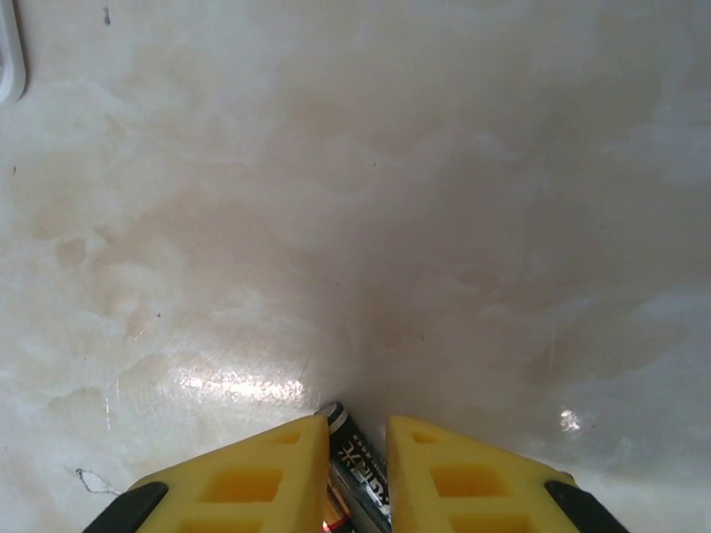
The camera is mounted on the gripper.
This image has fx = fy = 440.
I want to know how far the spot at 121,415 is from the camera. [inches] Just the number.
4.5

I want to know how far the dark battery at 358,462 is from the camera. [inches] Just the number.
3.8

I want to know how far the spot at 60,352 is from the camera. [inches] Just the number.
4.5

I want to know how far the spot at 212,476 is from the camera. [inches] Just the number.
2.6

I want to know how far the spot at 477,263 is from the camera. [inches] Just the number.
3.4

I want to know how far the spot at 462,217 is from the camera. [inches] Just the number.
3.4

